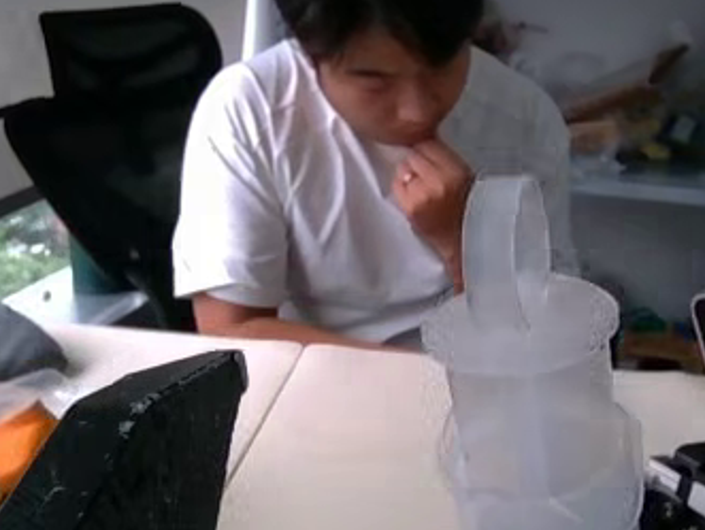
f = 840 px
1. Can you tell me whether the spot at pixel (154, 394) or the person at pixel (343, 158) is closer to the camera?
spot at pixel (154, 394)
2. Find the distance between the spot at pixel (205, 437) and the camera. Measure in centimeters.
9.0
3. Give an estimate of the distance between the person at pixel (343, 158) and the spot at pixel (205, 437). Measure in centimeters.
85.8
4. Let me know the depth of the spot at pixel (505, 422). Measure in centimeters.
15.9
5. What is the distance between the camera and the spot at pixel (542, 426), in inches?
6.2
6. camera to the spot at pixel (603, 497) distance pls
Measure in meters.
0.163
